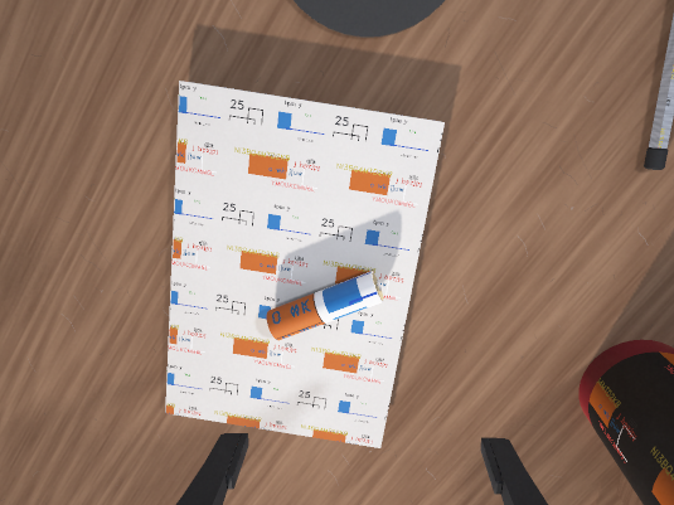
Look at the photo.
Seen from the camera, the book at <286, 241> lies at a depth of 27cm.
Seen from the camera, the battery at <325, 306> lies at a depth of 26cm.
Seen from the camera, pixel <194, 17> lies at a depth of 25cm.
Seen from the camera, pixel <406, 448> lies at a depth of 32cm.
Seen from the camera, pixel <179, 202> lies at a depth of 27cm.
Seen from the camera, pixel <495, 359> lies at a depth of 29cm.
